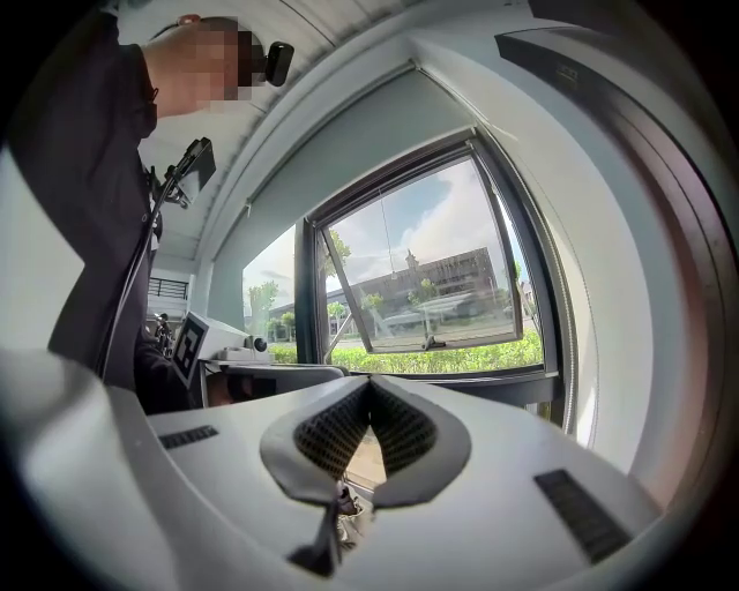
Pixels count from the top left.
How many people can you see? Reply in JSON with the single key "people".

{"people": 1}

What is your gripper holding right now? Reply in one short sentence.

My gripper isn't holding anything.

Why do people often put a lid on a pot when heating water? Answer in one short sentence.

A lid keeps the heat in, so the water boils faster.

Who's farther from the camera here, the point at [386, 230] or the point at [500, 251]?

the point at [386, 230]

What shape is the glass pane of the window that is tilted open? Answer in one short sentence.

The pane is roughly rectangular, though the lens makes it look skewed.

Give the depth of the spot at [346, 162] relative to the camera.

29.1 inches

